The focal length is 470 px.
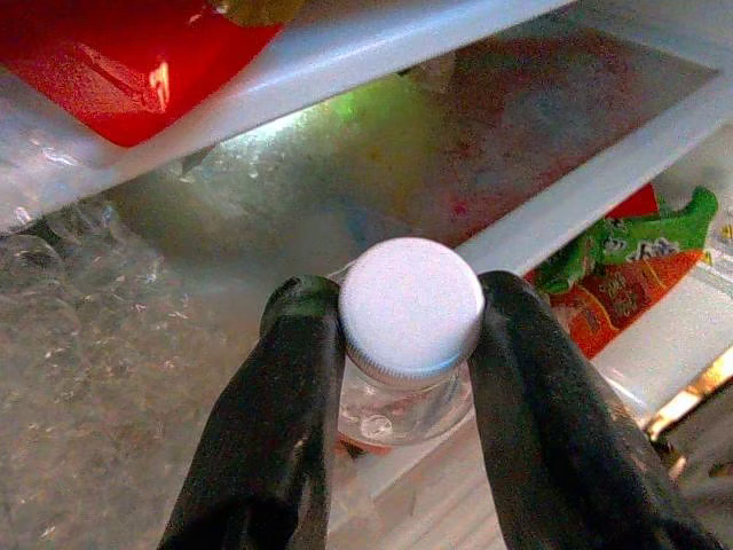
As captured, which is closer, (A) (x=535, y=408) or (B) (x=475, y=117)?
(A) (x=535, y=408)

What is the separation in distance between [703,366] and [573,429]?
2.162ft

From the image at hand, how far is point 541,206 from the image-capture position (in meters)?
0.285

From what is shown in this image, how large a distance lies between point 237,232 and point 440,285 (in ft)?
0.754

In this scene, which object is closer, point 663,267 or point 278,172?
point 278,172

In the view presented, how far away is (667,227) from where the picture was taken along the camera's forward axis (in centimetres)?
39.5

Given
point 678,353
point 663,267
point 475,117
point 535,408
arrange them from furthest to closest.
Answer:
point 678,353 > point 663,267 > point 475,117 > point 535,408

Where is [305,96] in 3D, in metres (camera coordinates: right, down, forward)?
(-0.012, -0.031, 0.083)

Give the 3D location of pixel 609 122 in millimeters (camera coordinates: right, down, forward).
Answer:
(181, -111, 351)

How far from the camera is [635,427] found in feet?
0.201

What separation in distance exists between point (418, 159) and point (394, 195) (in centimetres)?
4.1

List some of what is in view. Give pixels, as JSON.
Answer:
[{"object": "small clear bottle", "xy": [411, 384]}]

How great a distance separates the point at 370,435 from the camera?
0.121 meters

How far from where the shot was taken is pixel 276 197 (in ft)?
1.043

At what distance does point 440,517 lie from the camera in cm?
60.5

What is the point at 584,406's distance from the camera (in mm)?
61

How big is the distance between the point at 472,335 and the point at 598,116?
33.9cm

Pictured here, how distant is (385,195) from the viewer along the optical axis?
31.5 centimetres
